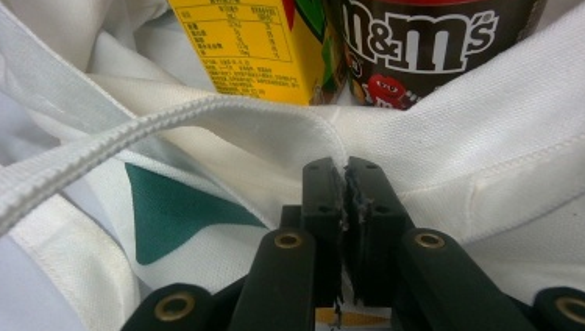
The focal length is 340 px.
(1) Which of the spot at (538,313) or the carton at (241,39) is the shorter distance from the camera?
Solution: spot at (538,313)
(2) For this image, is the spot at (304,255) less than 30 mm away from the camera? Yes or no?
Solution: no
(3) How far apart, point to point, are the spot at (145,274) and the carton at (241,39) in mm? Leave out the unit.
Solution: 88
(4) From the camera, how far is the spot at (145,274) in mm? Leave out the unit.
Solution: 121
